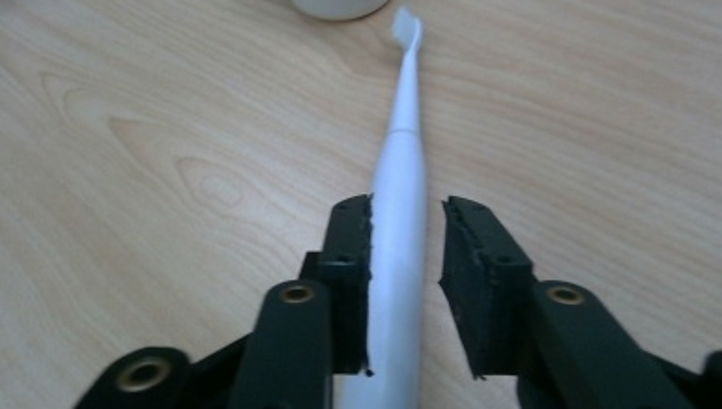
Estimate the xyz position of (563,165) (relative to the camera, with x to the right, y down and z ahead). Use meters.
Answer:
(0.090, -0.017, 0.177)

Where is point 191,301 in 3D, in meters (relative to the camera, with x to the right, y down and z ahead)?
(-0.070, 0.040, 0.171)

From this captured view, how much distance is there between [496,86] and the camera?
0.668 feet

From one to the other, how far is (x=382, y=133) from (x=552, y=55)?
0.100 m

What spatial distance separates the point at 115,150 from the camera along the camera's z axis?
217 mm

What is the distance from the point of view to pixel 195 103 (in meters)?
0.226

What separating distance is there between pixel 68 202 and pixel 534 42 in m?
0.253

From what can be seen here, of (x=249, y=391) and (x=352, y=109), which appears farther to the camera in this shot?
(x=352, y=109)

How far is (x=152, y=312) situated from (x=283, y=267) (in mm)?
57

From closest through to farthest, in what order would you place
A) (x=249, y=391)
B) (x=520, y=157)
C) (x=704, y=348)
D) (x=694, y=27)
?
(x=249, y=391)
(x=704, y=348)
(x=520, y=157)
(x=694, y=27)

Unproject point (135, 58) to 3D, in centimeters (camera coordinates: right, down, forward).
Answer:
(-13.7, -8.9, 25.0)

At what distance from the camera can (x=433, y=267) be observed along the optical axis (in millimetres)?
164

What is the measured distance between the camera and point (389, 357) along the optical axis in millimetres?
122

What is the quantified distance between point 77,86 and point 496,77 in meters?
0.241

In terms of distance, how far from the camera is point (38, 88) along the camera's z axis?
24.8cm

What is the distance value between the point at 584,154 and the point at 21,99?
0.311 meters

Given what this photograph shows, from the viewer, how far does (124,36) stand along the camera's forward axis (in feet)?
0.860

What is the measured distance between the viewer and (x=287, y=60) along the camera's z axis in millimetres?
232

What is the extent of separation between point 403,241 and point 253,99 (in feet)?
0.401

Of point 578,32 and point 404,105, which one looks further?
point 578,32

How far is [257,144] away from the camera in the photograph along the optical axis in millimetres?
206

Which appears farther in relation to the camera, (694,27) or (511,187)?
(694,27)

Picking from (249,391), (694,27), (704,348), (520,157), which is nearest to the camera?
(249,391)
